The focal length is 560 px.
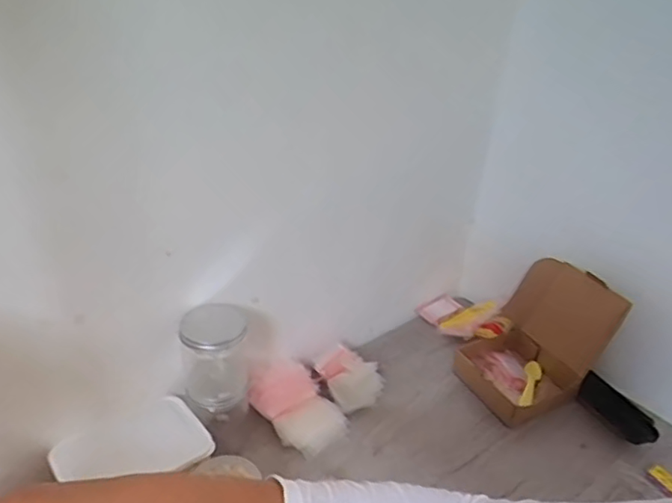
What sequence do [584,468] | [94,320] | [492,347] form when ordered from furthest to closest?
[492,347]
[584,468]
[94,320]

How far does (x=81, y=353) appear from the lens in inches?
27.99

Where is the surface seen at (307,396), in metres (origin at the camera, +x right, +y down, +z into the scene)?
(-0.048, 0.242, 0.934)

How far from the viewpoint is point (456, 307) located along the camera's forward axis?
3.990 feet

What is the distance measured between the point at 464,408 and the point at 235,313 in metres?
0.468

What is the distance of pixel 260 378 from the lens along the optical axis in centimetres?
91.8

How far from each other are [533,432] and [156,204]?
0.826m

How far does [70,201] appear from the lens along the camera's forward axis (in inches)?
25.20

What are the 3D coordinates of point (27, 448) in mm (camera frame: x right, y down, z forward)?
(-391, 251, 713)

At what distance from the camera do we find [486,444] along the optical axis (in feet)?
3.082

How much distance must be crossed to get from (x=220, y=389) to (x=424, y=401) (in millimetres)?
383

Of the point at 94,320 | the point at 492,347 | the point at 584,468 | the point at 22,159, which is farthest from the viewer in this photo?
the point at 492,347

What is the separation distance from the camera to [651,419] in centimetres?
98.7

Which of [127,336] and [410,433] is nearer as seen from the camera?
[127,336]

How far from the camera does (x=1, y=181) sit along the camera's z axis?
1.901ft

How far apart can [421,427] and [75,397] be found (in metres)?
0.545

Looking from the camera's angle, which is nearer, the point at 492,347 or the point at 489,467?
the point at 489,467

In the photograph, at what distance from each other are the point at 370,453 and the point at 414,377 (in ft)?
0.684

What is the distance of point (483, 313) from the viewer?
115.7cm

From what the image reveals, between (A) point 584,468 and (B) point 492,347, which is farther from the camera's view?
(B) point 492,347

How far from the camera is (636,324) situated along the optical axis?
941mm

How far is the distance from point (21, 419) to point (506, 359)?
0.815 m

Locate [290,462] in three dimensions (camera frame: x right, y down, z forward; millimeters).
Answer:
(-69, 323, 860)
